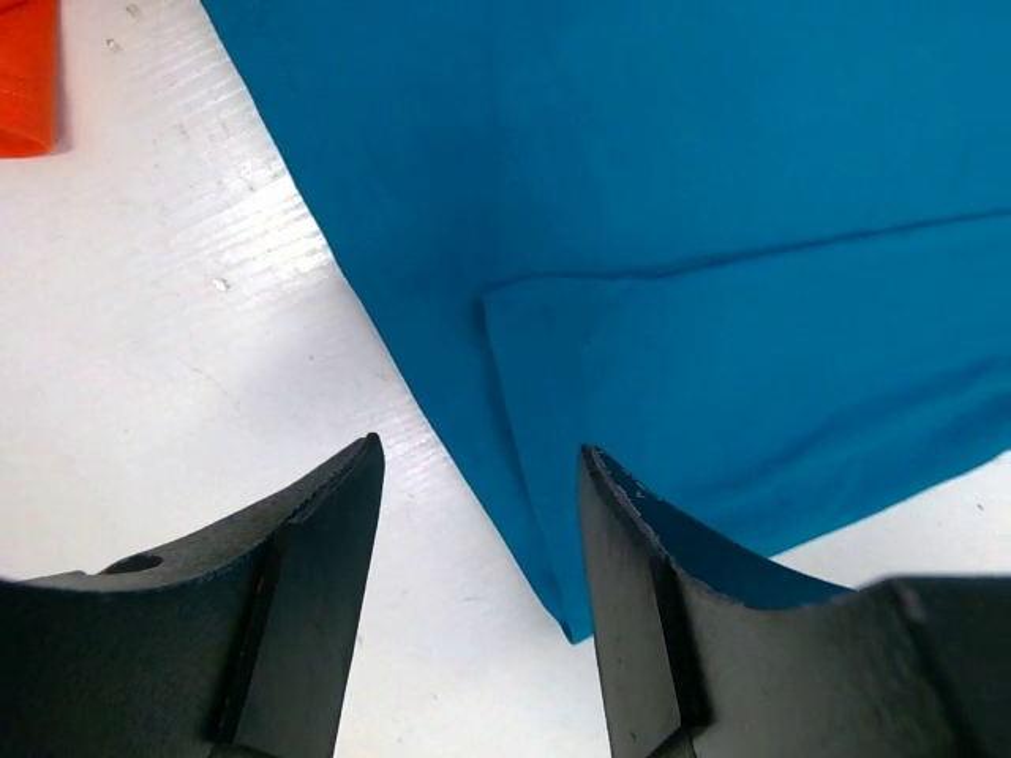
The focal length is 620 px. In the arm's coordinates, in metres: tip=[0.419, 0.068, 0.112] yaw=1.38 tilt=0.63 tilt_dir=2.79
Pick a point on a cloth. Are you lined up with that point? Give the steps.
Cloth: at (692, 237)
Spot straight below the gripper: (461, 362)
Gap right in the picture ≈ 0.091 m
Gap up in the picture ≈ 0.049 m
Picture right, in the arm's axes = (cos(yaw), sin(yaw)) = (cos(1.38), sin(1.38)) = (0.190, 0.982)
Picture up, in the arm's axes = (-sin(yaw), cos(yaw)) = (-0.982, 0.190)
Move = gap right · picture right + gap up · picture up = 0.091 · (0.190, 0.982) + 0.049 · (-0.982, 0.190) = (-0.031, 0.099) m
New position = tip + move = (0.419, 0.068) + (-0.031, 0.099) = (0.388, 0.167) m
Distance to move = √((-0.031)² + 0.099²) = 0.104 m
Lined up (within 0.02 m)? 0.104 ≥ 0.02, so no
